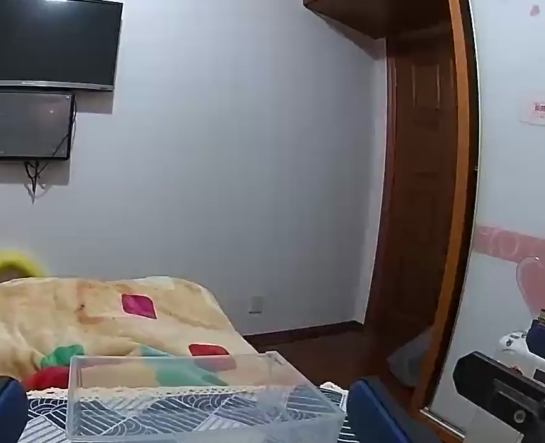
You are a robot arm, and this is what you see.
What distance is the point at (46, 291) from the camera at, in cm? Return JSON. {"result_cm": 79.1}
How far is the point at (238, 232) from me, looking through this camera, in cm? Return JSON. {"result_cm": 196.9}
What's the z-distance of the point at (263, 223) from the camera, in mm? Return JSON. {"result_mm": 2053}
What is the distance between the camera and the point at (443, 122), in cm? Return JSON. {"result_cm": 206.3}
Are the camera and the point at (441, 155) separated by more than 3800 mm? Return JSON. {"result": false}
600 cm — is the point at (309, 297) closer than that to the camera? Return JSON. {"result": true}
